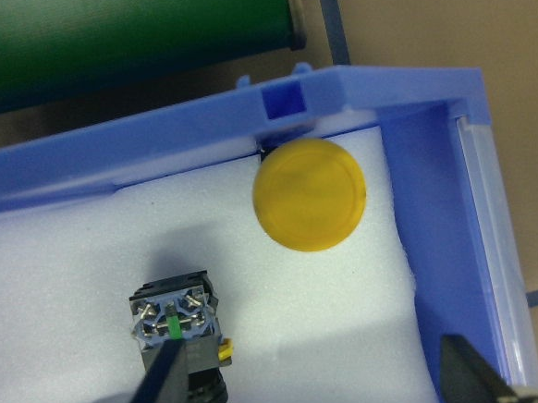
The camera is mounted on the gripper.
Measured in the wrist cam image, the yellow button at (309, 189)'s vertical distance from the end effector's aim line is 0.06m up.
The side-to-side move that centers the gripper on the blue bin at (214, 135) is 0.03m to the left.
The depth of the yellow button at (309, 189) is 0.15m.
